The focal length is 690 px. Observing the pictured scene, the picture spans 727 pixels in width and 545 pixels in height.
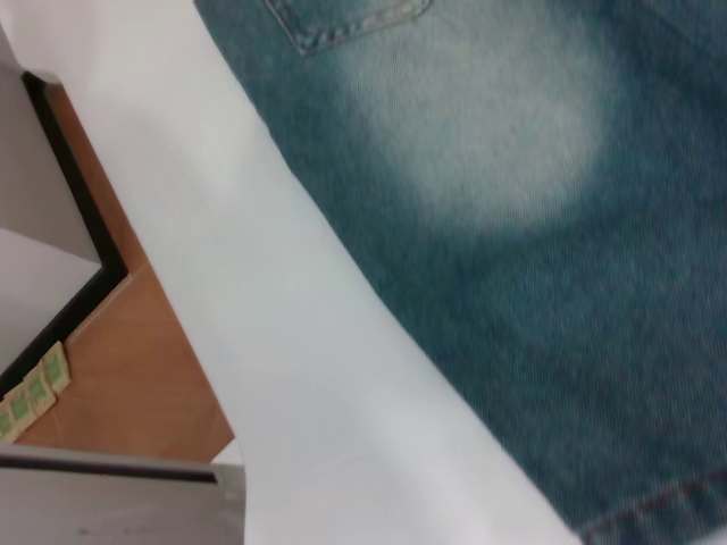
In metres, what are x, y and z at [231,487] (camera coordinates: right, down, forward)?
(-0.145, 0.221, 0.719)

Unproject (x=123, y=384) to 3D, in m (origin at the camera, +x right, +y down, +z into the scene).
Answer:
(-0.472, 0.209, 1.320)

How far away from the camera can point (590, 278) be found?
9.14 inches

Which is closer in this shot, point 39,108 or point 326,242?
point 326,242

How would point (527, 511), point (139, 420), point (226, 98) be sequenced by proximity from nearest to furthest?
point (527, 511) → point (226, 98) → point (139, 420)

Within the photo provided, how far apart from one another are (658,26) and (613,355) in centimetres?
12.1

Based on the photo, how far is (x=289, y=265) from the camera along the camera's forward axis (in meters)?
0.300

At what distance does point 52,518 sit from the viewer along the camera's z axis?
0.492 meters

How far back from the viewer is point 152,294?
1356 mm

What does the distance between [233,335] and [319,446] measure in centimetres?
6.8

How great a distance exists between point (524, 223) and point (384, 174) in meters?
0.066

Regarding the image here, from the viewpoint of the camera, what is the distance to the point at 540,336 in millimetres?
235

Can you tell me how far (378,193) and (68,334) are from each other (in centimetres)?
133.9

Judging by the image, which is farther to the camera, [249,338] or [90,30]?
[90,30]

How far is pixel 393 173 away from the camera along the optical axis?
0.285 metres

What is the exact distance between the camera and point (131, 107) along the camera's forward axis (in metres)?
0.393

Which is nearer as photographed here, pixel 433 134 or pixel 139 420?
pixel 433 134

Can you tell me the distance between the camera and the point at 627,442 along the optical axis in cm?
21.1

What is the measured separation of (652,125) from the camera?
240 mm

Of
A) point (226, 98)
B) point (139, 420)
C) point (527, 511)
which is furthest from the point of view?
point (139, 420)

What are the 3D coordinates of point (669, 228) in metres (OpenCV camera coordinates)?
(0.097, -0.015, 0.225)

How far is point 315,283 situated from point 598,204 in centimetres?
11.8

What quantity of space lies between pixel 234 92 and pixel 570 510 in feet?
0.828
